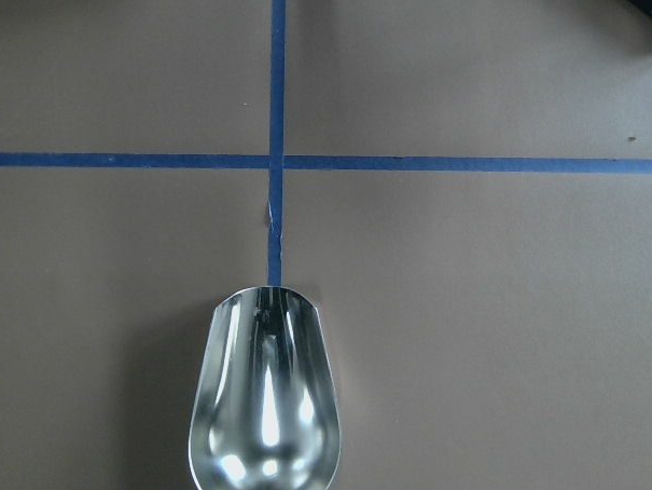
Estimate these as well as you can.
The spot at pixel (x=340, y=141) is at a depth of 360 mm.
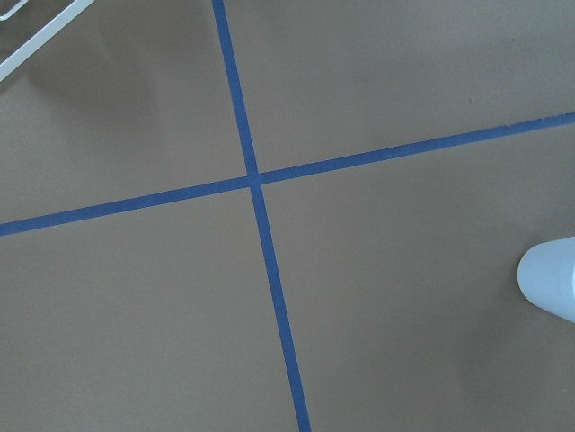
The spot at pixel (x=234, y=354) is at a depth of 354 mm.
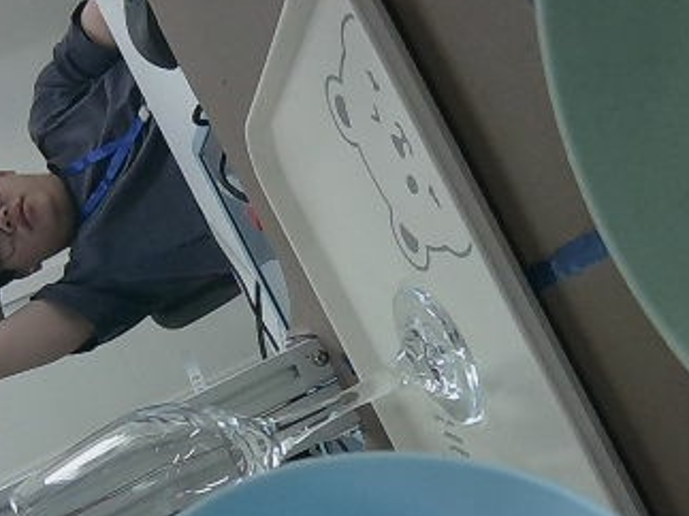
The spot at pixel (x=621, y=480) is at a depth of 336 mm.
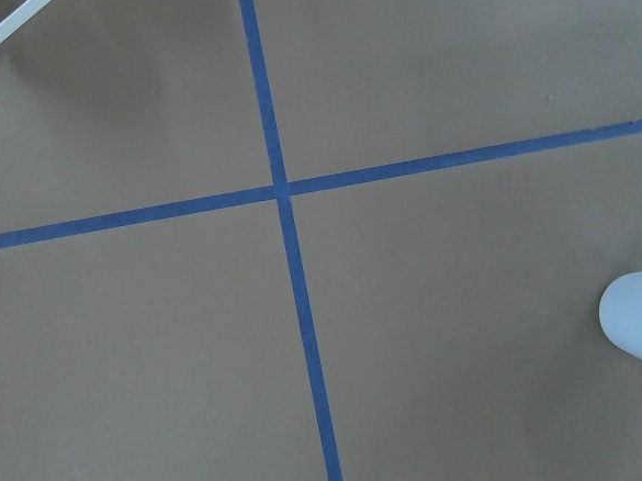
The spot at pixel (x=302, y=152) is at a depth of 365 mm.
